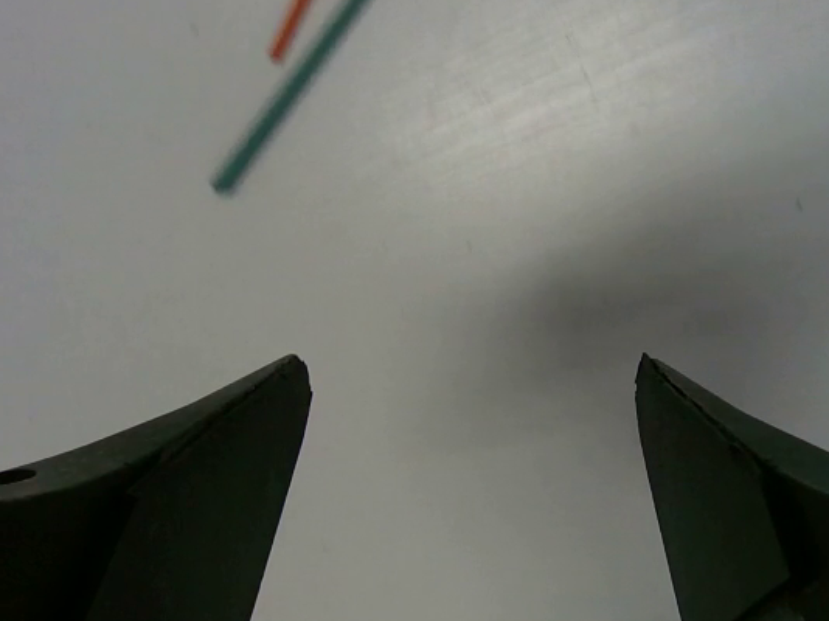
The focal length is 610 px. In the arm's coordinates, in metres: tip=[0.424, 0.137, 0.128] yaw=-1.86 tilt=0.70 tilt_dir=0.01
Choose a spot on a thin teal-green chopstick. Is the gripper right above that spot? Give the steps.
Thin teal-green chopstick: at (274, 114)
Going straight down, the gripper lands at: (547, 286)
Gap right in the image ≈ -0.120 m
Gap up in the image ≈ 0.071 m
Image right, in the arm's axes = (cos(yaw), sin(yaw)) = (cos(-1.86), sin(-1.86)) = (-0.285, -0.958)
Image up, in the arm's axes = (-sin(yaw), cos(yaw)) = (0.958, -0.285)
Move = gap right × image right + gap up × image up = -0.120 × (-0.285, -0.958) + 0.071 × (0.958, -0.285) = (0.102, 0.095) m
Target = tip + move = (0.424, 0.137) + (0.102, 0.095) = (0.526, 0.232) m
Length of the move = √(0.102² + 0.095²) = 0.139 m
Lined up (within 0.02 m)? 0.139 ≥ 0.02, so no
